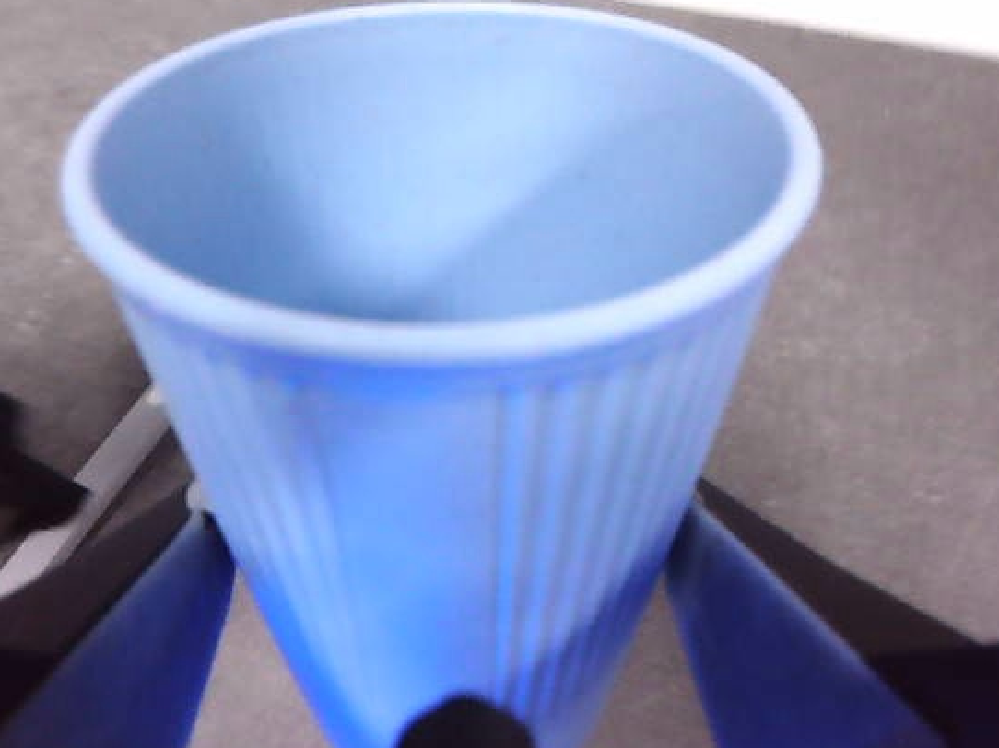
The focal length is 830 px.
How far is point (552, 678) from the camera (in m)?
0.100
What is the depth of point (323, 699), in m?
0.112
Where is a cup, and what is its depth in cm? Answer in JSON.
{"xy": [437, 384], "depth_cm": 6.1}
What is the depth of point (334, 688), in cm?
10.5
